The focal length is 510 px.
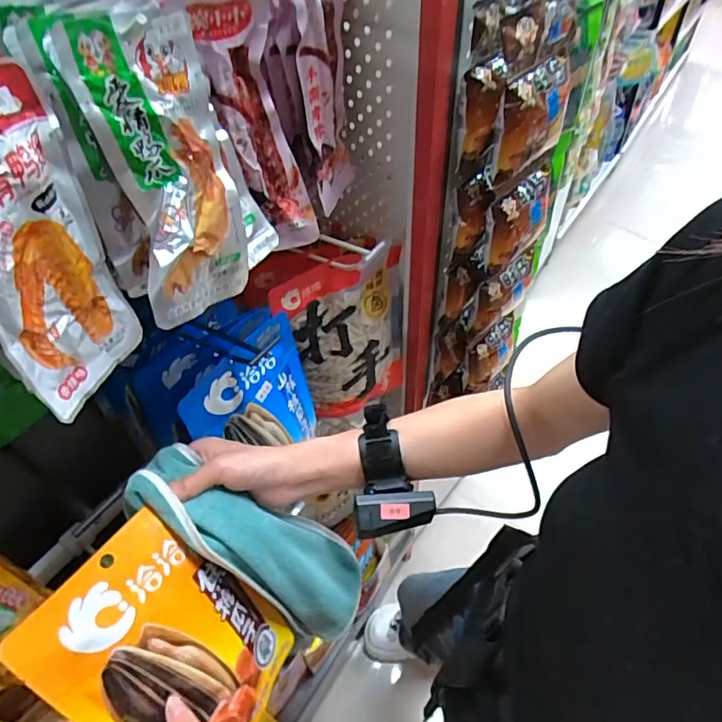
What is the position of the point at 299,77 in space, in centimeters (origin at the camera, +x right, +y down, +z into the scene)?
(-5.7, -26.6, 47.2)

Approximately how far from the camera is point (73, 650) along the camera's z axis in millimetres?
361

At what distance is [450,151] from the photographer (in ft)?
1.855

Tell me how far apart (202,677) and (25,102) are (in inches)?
16.68

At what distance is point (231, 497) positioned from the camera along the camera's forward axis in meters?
0.432

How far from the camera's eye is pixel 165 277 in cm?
33.9

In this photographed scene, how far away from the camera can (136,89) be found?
0.304 meters

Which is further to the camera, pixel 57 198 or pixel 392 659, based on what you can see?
pixel 392 659

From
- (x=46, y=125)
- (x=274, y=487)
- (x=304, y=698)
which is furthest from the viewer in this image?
(x=304, y=698)

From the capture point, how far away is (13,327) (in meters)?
0.293

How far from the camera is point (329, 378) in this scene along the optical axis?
716 millimetres

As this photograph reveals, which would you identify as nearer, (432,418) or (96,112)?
(96,112)

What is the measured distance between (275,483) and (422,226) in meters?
0.384

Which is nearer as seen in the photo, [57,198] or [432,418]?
[57,198]

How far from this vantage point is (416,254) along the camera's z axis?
69.4cm

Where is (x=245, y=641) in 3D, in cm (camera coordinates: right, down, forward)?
(-10.0, 24.4, 45.8)

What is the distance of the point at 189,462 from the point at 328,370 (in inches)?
11.53

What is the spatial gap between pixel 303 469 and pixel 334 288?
28.5 centimetres

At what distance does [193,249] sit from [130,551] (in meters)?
0.232

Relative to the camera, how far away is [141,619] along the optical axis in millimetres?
390

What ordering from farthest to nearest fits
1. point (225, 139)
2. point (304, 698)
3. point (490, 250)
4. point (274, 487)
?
1. point (304, 698)
2. point (490, 250)
3. point (274, 487)
4. point (225, 139)

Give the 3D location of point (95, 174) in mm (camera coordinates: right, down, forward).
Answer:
(-182, -128, 350)

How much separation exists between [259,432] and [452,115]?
395mm
